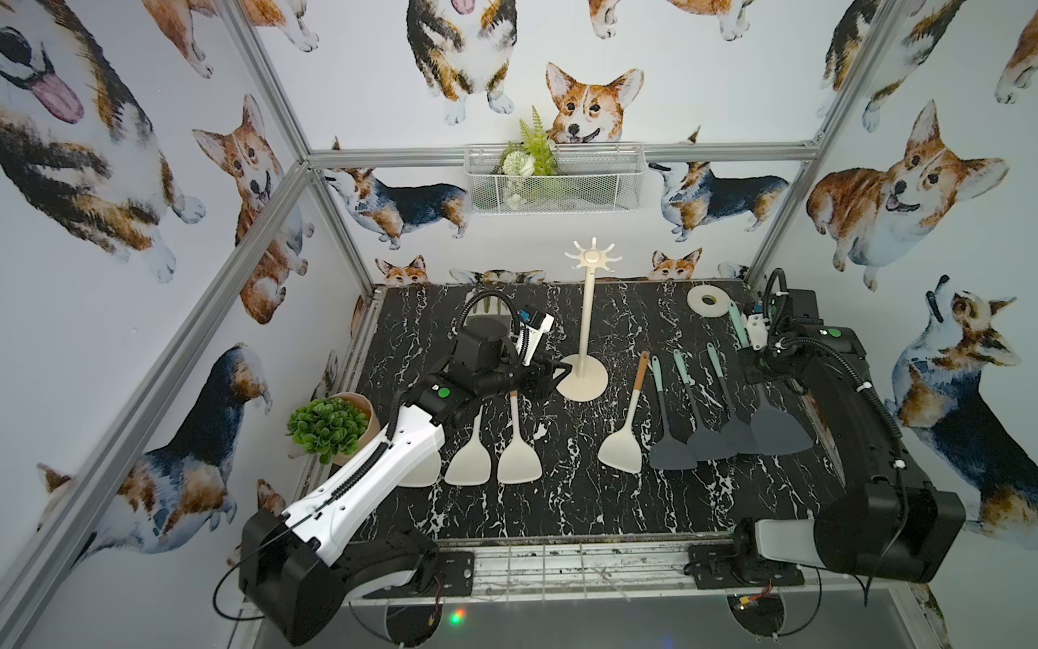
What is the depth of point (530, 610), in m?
0.742
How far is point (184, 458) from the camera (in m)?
0.614
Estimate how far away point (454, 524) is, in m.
0.810
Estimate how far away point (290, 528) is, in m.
0.404
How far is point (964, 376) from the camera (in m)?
0.656
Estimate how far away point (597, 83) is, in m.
0.853
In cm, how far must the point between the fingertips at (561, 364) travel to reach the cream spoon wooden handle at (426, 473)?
38.4
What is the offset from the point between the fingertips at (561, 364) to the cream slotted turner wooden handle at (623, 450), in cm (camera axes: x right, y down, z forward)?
14.1, 20.7, 15.1
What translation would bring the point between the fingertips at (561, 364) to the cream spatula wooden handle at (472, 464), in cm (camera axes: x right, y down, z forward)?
-18.8, 23.0, 13.2
